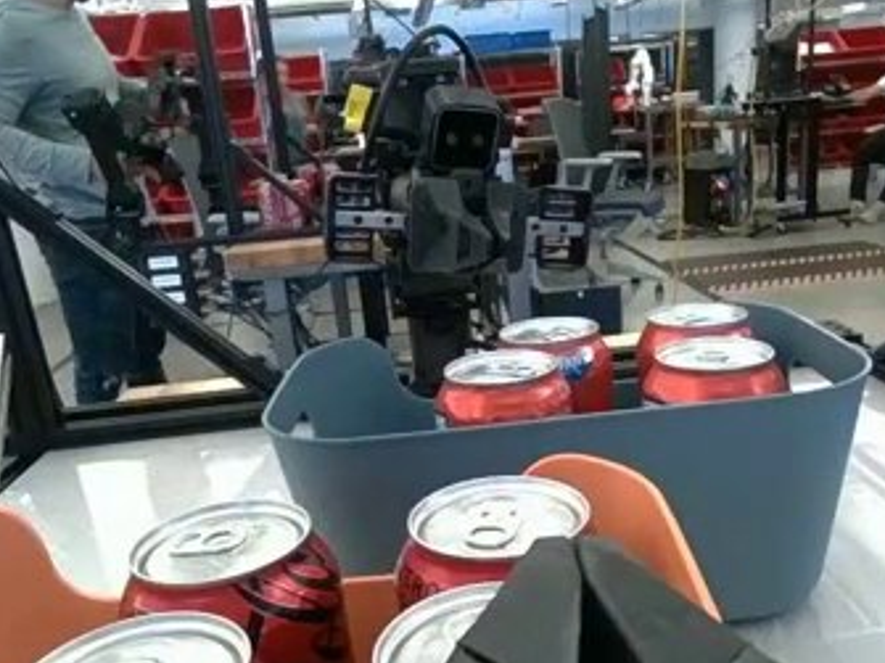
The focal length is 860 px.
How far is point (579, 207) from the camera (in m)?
0.588
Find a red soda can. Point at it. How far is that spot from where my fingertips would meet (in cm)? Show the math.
Where the fingertips would meet: at (578, 593), depth ≈ 10.9 cm
Red soda can: at (482, 521), depth ≈ 23.7 cm
Ahead = object depth - fingertip depth = 23.7 - 10.9 = 12.8 cm
Right of the fingertips ≈ -1.4 cm
Down from the fingertips ≈ 0.2 cm
Straight-line distance = sqrt(ahead^2 + right^2 + down^2) = sqrt(12.8^2 + (-1.4)^2 + 0.2^2) = 12.9 cm
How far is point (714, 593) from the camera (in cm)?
40.0
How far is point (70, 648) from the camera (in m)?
0.207
